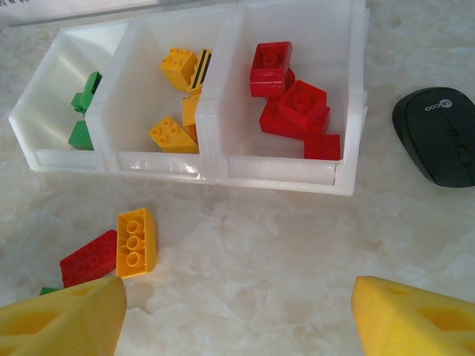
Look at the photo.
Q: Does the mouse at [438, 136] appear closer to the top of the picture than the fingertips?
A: Yes
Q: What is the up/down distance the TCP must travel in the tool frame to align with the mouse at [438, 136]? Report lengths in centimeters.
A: up: 0.3
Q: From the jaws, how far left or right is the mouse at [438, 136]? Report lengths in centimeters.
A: right: 16.3
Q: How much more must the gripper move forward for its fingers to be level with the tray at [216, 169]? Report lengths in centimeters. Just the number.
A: 17.2
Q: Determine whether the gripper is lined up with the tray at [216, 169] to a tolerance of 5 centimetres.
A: Yes
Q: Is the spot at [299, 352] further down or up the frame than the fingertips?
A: Down
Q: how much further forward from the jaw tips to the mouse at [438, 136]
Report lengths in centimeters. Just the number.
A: 15.7
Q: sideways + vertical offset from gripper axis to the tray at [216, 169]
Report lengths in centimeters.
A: left: 1.9; down: 3.2
